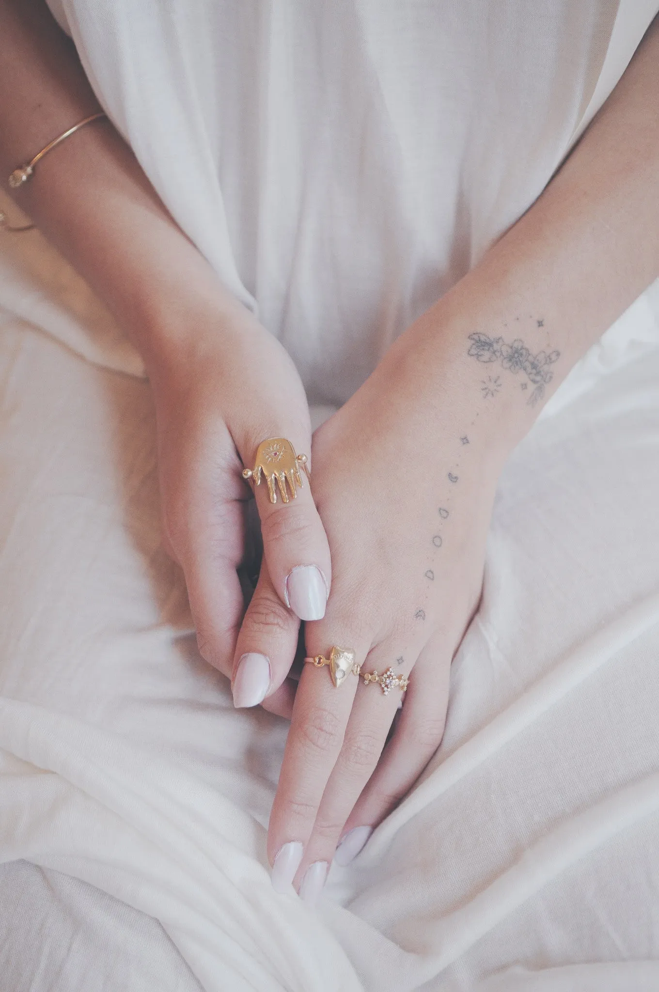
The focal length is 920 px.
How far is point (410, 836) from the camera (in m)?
0.313
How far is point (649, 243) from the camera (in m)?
0.355
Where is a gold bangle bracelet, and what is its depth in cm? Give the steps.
Pixel: (30, 167)
Opposite edges: (9, 183), (102, 111)
Apparent span = sqrt((102 - 9)^2 + (183 - 111)^2) = 118 px
Actual span: about 5.0 cm
Distance = focal length * actual span / apparent span = 920 * 5.0 / 118 = 39.0 cm
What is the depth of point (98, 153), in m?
0.388
